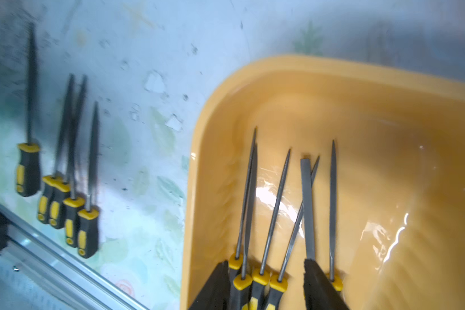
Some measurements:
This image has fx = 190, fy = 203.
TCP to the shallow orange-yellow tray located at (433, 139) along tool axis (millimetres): 60
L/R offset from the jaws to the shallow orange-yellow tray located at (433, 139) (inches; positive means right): +4.6
